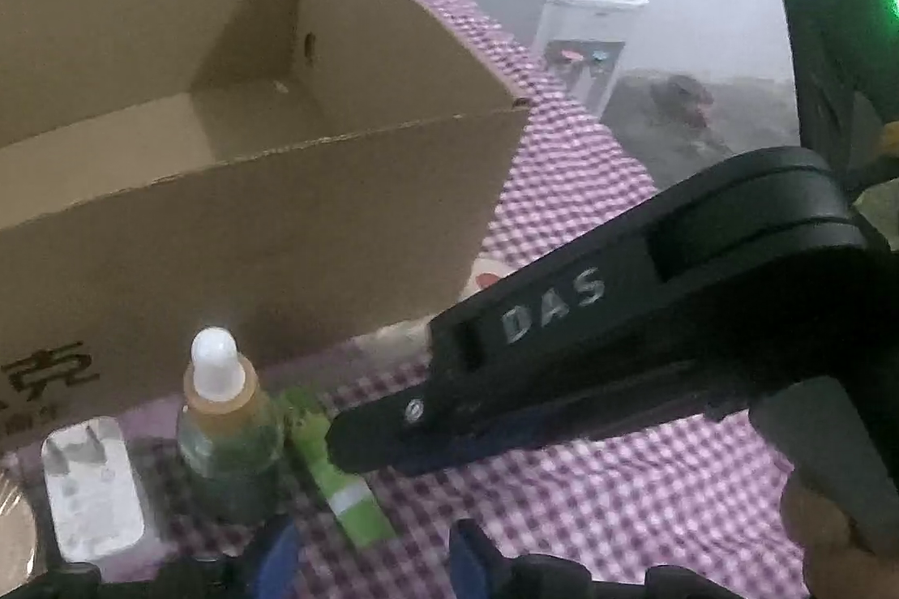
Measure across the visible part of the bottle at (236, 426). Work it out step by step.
Actual size ≈ 2.9 cm
Edge pixels: (178, 421), (282, 430)
Apparent size = √((282 − 178)² + (430 − 421)²) = 104 px
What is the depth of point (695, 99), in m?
1.244
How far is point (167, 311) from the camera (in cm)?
18.0
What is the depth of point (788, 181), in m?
0.064
